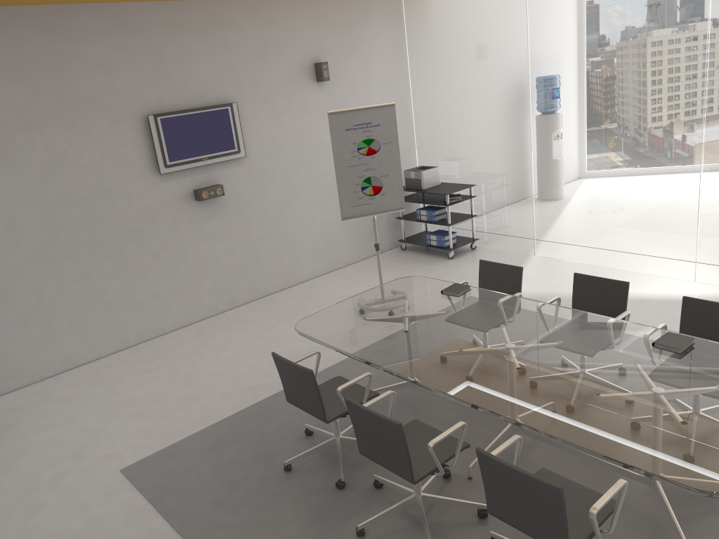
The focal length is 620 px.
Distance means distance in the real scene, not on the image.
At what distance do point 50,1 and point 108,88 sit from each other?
850 mm

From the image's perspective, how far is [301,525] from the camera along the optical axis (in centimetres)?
357

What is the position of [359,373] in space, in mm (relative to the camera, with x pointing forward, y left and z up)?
(5264, -3, -875)

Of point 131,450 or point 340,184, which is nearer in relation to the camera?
point 131,450

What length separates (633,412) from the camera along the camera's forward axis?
3.00 meters

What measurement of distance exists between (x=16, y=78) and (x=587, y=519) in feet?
18.0

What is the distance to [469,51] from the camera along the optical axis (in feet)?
24.7

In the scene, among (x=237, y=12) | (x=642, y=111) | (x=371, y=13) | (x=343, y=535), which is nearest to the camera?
(x=343, y=535)

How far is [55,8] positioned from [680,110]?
579cm

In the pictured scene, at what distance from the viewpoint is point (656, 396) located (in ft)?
10.2

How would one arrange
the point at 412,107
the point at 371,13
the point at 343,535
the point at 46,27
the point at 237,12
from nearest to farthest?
the point at 343,535 < the point at 46,27 < the point at 237,12 < the point at 371,13 < the point at 412,107

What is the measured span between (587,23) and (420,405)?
433 centimetres

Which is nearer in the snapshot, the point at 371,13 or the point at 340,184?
the point at 340,184

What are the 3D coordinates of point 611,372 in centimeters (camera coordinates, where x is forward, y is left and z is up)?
(338, -136, -56)

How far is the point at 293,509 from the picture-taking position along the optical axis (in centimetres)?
371

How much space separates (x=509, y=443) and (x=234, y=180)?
15.7 ft

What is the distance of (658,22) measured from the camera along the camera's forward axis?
583 cm

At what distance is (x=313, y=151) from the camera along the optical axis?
24.7 ft

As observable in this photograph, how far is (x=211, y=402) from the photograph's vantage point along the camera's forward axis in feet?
16.7

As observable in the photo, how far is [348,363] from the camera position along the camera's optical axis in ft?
17.9

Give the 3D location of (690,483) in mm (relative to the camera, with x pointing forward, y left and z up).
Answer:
(2485, -1321, -853)

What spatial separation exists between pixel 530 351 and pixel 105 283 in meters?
4.30

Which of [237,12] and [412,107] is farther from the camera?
[412,107]
